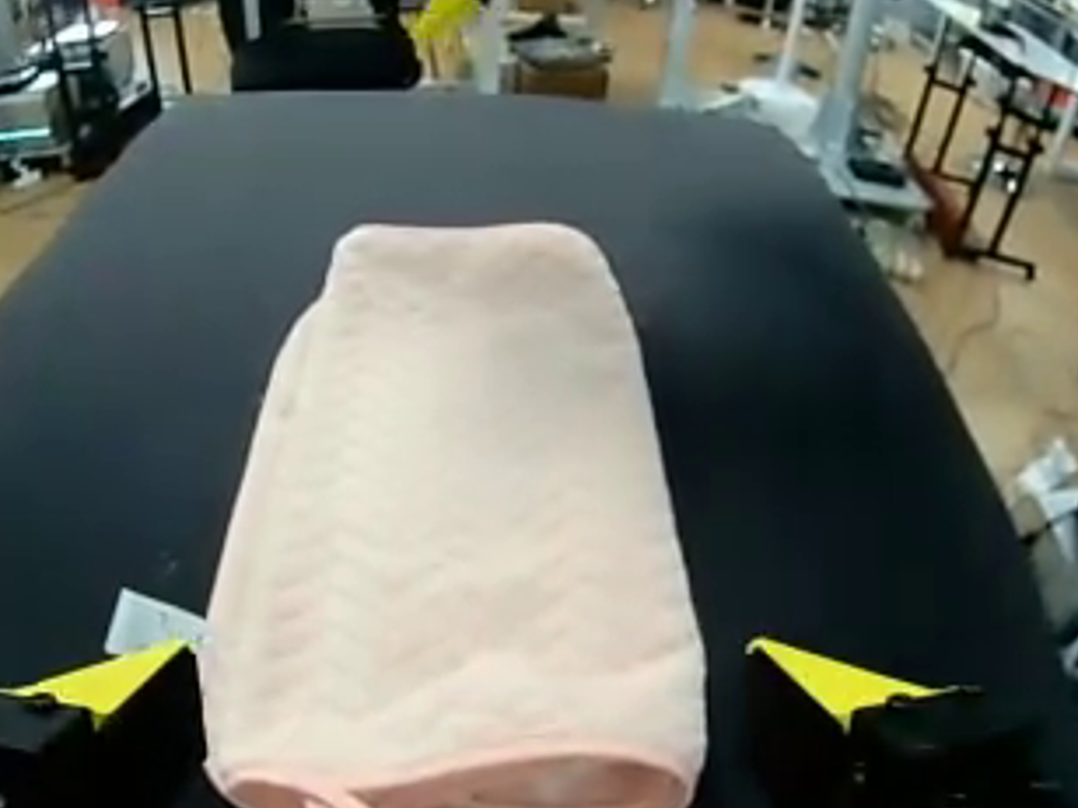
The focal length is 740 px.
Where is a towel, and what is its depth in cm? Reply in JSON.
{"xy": [449, 652], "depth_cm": 26.4}
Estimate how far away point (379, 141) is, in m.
0.645
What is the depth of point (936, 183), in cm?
200.4
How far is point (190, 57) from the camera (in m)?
2.831
